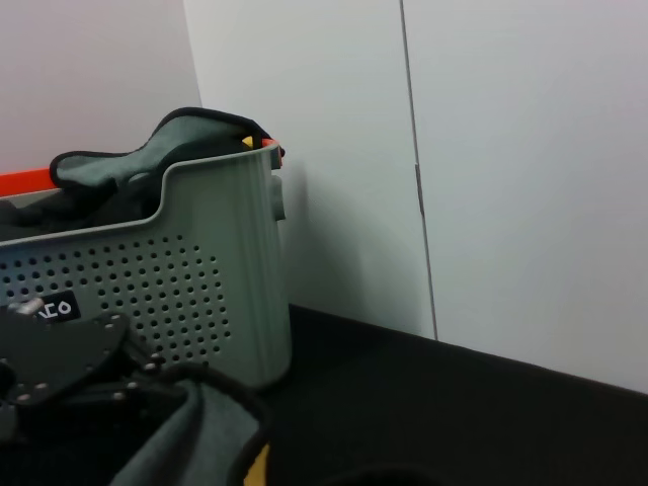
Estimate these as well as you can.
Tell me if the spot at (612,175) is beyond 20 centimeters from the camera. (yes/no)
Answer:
Yes
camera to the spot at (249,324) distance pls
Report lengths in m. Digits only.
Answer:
0.495
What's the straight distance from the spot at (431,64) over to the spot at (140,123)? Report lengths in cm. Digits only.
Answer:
41.0
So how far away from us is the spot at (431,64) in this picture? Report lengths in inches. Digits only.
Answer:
21.0
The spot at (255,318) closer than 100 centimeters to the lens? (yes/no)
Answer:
Yes
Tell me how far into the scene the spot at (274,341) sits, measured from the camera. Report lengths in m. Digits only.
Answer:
0.519
